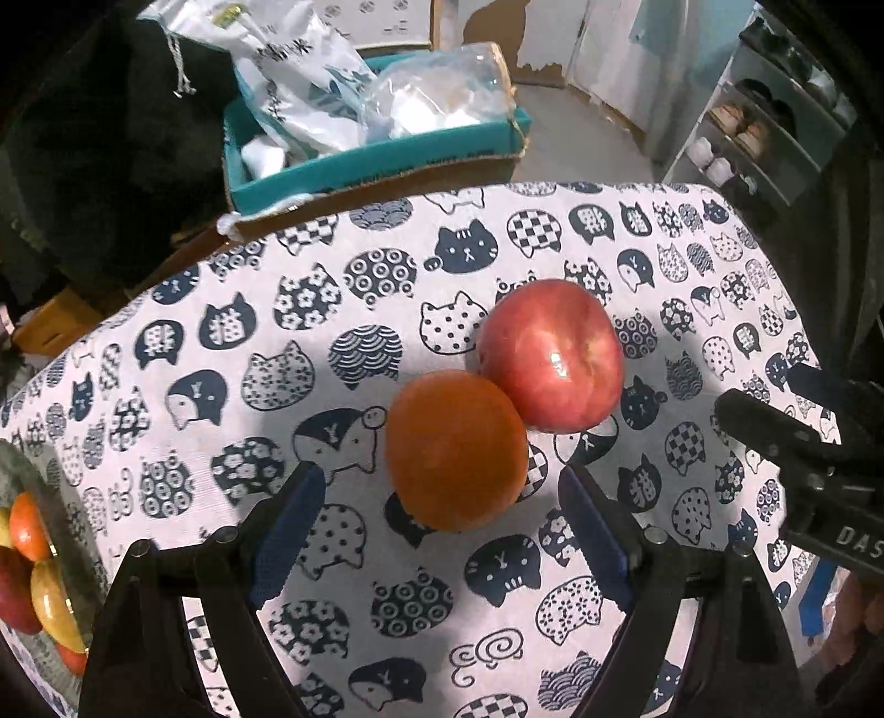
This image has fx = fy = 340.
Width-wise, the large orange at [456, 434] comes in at 5.2cm.
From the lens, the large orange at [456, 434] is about 11.3cm away.
